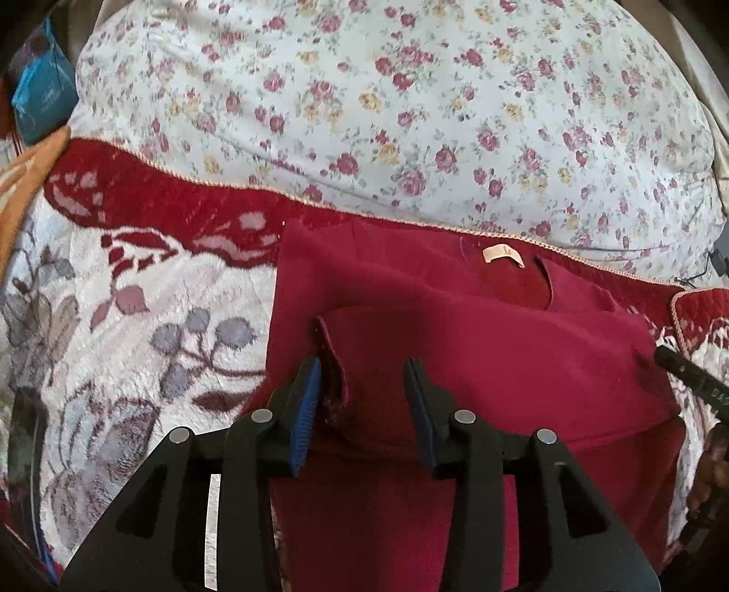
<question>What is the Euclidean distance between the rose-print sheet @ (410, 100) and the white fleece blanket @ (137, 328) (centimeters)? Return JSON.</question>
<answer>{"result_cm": 34.5}</answer>
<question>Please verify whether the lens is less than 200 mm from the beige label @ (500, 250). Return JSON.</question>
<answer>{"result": false}</answer>
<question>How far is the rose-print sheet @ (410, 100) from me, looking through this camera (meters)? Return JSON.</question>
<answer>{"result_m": 0.254}</answer>
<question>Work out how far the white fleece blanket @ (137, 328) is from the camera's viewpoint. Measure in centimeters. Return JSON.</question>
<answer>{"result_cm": 16.4}</answer>
